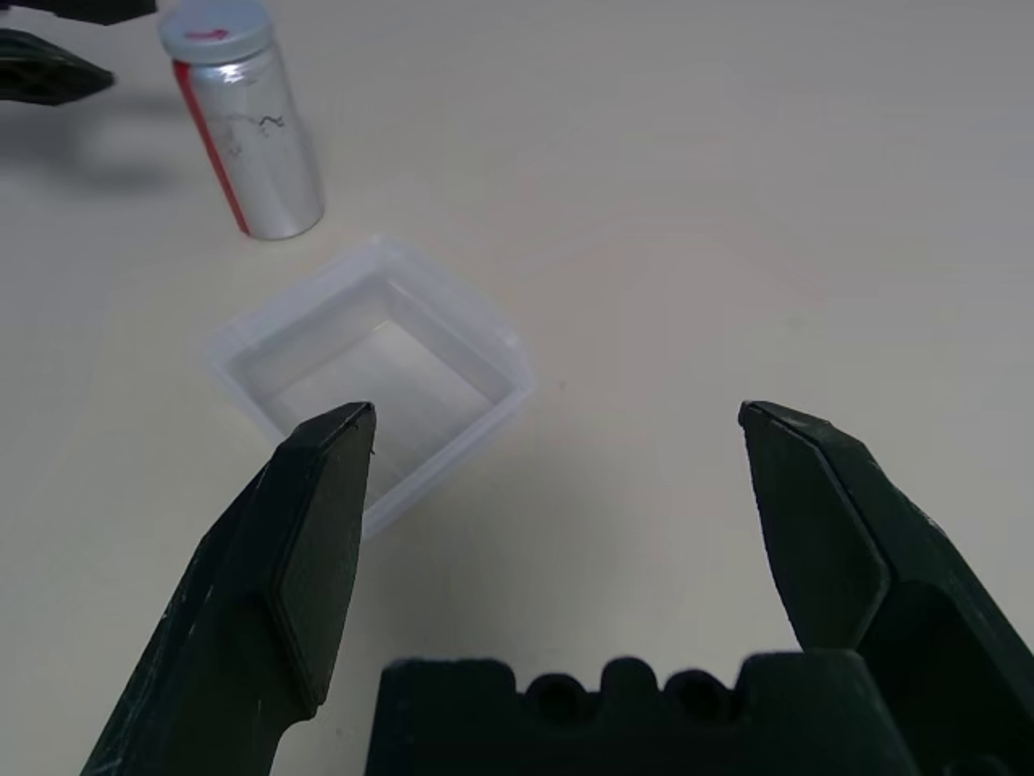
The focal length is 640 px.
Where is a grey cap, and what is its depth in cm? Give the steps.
Pixel: (217, 31)
Edges: (159, 32), (272, 32)
Span in pixels = 272 - 159 = 113 px
True span ≈ 5.1 cm
Distance from the camera = focal length · true span / span in pixels = 640 · 5.1 / 113 = 28.9 cm
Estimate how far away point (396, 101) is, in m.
0.495
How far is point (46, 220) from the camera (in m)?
0.411
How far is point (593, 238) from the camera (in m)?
0.390
